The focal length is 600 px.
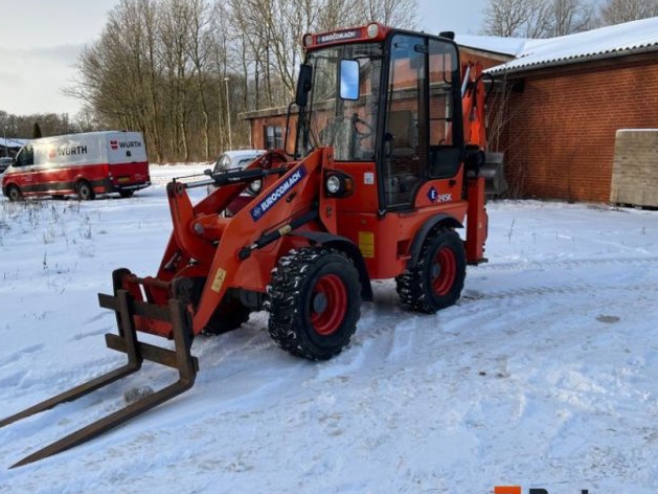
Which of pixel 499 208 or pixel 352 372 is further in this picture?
pixel 499 208

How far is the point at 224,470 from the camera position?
10.6 feet

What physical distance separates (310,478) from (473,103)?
481 centimetres

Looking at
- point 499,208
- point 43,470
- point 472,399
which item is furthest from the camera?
point 499,208

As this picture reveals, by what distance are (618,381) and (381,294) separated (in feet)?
9.83

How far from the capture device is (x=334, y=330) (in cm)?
483

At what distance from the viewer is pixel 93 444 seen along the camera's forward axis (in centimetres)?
349

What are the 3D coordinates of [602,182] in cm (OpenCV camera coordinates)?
(652, -154, 1444)

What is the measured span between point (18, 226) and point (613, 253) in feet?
35.6

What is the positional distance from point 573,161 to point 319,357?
40.7 feet

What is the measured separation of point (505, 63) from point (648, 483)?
15.4 metres

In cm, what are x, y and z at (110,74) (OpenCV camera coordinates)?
(-1832, -1442, 4924)

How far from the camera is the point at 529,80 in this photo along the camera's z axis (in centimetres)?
1556

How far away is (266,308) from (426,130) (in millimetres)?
2462

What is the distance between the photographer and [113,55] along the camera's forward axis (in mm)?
49173

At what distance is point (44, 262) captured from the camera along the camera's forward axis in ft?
26.7

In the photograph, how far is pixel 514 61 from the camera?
53.8 ft

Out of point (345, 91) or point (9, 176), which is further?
point (9, 176)

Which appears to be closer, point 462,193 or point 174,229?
point 174,229

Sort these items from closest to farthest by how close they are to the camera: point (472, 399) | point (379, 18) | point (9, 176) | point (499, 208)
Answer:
point (472, 399) < point (499, 208) < point (9, 176) < point (379, 18)

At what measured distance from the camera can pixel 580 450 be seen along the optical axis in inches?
131

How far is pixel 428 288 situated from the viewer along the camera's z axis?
233 inches

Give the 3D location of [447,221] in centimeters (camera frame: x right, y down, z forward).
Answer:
(124, -27, 630)
